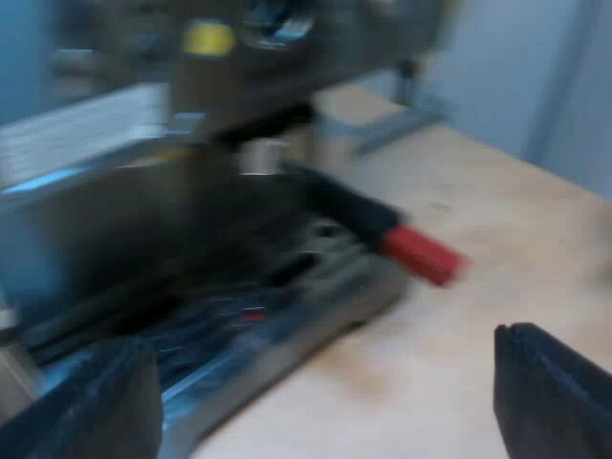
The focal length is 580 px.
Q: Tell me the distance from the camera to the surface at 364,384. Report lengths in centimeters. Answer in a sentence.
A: It's 45.3 centimeters away.
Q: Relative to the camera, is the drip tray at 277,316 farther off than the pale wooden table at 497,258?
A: no
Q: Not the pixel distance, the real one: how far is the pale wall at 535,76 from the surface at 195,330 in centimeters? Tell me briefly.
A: Somewhere around 116.8 centimeters.
